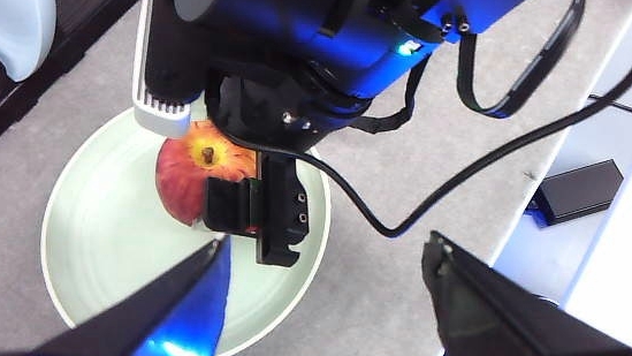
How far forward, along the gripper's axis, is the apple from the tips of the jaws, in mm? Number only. 184
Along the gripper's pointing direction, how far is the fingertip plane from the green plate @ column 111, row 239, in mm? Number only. 219
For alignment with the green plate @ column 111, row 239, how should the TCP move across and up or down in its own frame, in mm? left 158 / down 127
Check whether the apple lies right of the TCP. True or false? false
